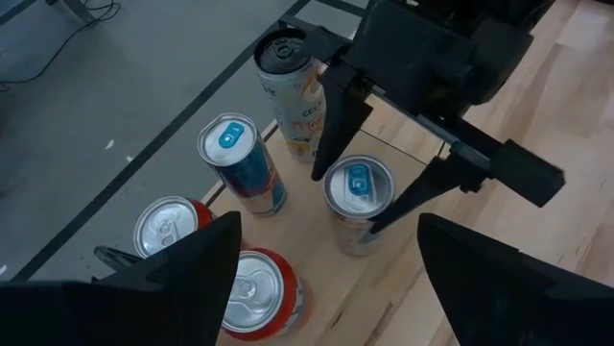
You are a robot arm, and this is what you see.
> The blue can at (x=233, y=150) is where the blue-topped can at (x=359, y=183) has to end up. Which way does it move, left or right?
Left.
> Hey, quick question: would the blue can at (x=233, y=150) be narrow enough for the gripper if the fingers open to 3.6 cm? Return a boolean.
False
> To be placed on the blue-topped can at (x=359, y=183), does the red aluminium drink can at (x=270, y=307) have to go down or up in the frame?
Up.
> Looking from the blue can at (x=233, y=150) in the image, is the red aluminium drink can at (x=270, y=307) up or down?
Down.
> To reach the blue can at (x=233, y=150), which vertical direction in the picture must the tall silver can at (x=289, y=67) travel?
Down.
